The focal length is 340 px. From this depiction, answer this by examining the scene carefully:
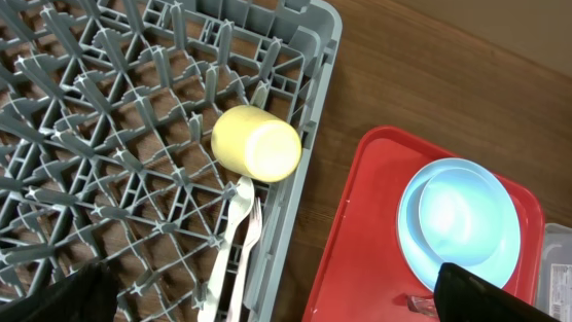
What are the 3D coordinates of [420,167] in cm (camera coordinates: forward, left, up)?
(46.5, -18.5, -0.8)

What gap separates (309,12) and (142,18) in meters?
0.201

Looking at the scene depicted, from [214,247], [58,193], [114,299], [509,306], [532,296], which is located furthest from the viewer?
[532,296]

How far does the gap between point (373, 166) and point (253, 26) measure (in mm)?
241

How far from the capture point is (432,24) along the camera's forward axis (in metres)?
0.524

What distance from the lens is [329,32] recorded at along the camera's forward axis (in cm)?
37.4

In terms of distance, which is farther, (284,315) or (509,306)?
(284,315)

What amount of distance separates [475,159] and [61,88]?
1.782ft

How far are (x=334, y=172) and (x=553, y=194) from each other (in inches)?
14.00

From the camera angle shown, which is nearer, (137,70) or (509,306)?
(509,306)

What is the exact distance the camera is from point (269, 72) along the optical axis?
1.381 ft

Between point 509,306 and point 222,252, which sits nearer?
point 509,306

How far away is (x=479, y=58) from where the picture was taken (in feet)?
1.758

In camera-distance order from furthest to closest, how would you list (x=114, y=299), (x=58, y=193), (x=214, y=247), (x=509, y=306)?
(x=214, y=247) > (x=58, y=193) > (x=114, y=299) > (x=509, y=306)

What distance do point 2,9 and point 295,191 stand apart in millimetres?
341

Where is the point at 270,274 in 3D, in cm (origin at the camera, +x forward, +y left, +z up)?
(29.4, 1.4, -10.0)

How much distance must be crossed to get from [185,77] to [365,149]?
248 millimetres

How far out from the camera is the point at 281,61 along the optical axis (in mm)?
439

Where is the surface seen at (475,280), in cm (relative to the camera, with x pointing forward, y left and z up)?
(8.1, -4.6, -2.9)

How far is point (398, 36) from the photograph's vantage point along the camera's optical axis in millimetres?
506

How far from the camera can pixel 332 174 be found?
432 millimetres

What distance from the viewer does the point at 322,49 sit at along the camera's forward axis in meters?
0.379

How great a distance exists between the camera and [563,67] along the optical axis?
1.816 ft
